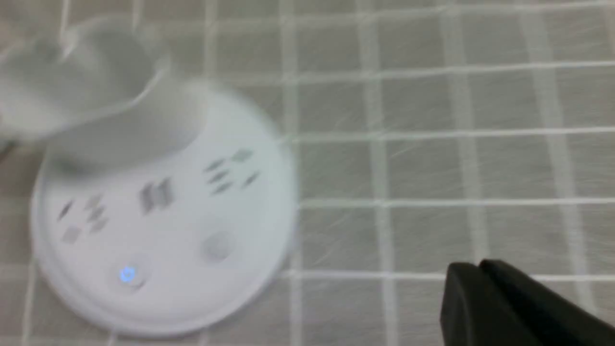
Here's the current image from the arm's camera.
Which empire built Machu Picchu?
The Inca Empire built Machu Picchu.
At what distance from the camera does pixel [20, 156] appear?
I'd estimate 24.7 cm.
Find the distance between the point at [158, 216] and the camera.
Its depth is about 22.8 cm.
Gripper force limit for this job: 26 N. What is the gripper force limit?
The gripper force limit is 26 N.
What distance is pixel [251, 241] from the camera at?
Pixel [251, 241] sits about 22.5 cm away.
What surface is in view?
A grey tiled surface
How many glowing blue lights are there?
There is one glowing blue light.
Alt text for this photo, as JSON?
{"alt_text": "Blurry close-up of a round white object with a small blue light on grey tiles"}
